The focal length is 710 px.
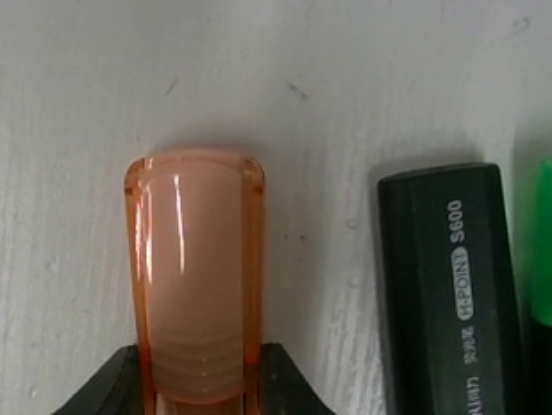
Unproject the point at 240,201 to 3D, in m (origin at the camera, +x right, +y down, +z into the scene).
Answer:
(-0.007, -0.001, 0.132)

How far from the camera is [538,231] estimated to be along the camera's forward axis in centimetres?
14.2

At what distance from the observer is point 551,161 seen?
5.49 inches

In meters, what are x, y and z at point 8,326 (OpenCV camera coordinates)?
(-0.057, 0.025, 0.144)

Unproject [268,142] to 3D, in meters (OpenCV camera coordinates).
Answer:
(-0.002, -0.013, 0.142)

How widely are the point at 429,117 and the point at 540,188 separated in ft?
0.083

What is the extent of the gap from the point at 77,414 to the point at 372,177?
75 millimetres

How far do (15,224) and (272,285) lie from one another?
0.054 meters

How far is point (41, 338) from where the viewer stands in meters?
0.145

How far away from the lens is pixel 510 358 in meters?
0.141

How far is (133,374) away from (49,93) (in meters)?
0.057

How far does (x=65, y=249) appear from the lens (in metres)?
0.143

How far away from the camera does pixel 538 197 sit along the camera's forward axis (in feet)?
0.464

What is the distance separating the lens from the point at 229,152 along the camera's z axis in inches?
5.49

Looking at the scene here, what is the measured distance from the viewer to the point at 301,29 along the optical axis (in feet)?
0.458

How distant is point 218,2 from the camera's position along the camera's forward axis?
0.451ft

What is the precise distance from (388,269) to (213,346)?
38 millimetres

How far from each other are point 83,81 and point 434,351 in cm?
8.6
